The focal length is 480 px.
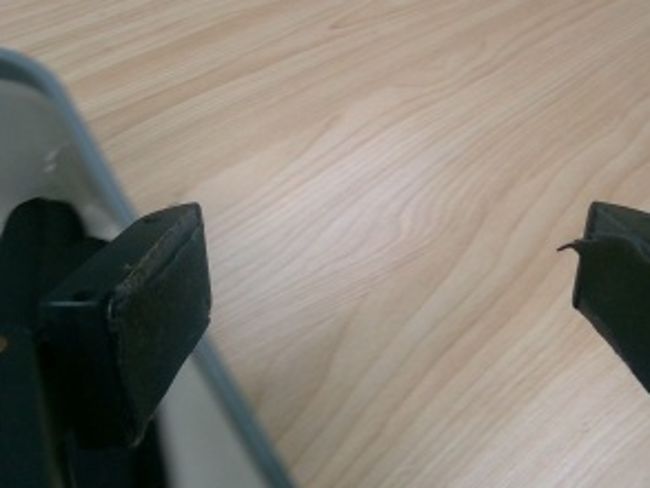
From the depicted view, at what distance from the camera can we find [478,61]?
30.9 centimetres

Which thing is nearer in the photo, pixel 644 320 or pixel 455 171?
pixel 644 320

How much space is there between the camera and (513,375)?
216 millimetres

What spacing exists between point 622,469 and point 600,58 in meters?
0.260

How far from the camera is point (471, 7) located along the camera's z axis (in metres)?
0.332

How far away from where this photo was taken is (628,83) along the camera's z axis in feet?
1.003

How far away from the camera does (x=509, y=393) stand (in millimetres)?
212

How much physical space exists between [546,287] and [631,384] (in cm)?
5.8

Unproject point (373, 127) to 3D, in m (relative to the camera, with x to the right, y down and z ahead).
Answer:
(0.029, -0.068, 0.279)

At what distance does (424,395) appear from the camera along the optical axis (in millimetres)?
211

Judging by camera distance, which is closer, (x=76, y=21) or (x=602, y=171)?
(x=602, y=171)

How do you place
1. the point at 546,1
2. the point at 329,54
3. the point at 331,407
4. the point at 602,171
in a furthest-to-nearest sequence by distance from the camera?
the point at 546,1 → the point at 329,54 → the point at 602,171 → the point at 331,407

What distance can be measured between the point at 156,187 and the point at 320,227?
0.087 metres

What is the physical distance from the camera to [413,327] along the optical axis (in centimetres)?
22.5

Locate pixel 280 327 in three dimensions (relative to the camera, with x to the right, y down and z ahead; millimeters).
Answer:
(-20, 38, 223)

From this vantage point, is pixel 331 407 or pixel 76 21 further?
pixel 76 21

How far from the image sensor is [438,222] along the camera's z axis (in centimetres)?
25.1

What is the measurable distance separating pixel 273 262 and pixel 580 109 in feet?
0.709

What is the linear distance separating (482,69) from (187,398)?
258mm

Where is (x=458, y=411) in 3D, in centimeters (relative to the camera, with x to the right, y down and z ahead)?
(5.8, 7.3, 20.8)

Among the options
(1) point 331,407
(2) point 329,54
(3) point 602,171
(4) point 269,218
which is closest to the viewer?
(1) point 331,407

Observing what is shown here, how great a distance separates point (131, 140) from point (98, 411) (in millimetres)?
221

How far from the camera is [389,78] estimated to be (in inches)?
11.69
